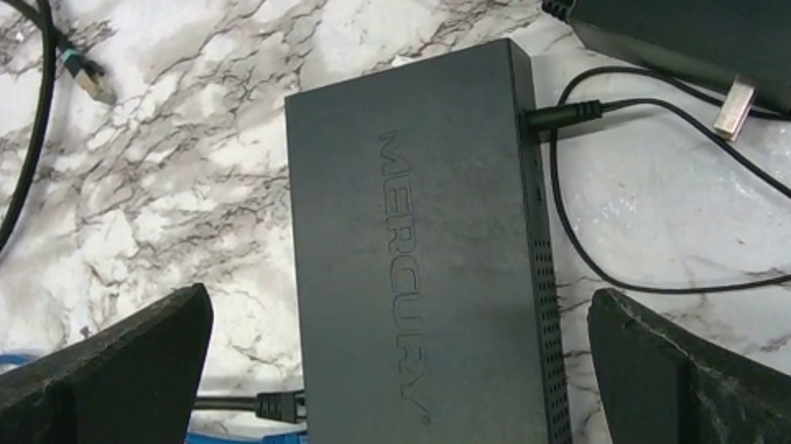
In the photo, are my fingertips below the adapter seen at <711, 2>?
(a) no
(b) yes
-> (b) yes
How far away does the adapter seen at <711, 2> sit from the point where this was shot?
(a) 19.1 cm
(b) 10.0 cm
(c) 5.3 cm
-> (a) 19.1 cm
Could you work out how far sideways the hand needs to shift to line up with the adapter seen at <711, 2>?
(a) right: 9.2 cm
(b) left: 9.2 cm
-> (a) right: 9.2 cm
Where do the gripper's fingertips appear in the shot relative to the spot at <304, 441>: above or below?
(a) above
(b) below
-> (a) above
